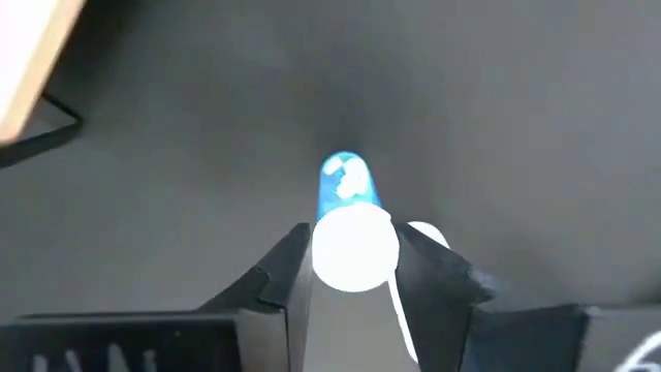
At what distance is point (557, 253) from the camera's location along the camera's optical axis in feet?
0.598

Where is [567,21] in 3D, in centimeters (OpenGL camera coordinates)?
(9.9, 6.8, -13.7)

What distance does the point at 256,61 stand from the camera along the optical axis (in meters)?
0.145

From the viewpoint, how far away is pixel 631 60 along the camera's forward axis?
14.3cm

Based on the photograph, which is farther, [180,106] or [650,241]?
[650,241]

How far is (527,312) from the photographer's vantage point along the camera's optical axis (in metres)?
0.045

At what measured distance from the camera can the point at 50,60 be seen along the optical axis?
0.104 meters

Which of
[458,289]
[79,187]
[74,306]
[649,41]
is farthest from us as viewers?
[74,306]

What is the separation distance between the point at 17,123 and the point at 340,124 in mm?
118

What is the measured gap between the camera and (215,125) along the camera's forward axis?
0.513 ft

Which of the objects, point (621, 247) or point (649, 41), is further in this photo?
point (621, 247)

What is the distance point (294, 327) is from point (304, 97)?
105mm

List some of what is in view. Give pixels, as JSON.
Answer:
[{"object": "blue bottle", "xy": [346, 181]}]

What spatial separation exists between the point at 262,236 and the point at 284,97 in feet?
0.242

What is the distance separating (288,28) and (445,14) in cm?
6.5

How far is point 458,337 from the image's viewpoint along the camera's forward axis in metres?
0.063

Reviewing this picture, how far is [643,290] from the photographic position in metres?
0.191

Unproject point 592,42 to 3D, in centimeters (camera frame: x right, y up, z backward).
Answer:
(11.2, 6.1, -14.1)
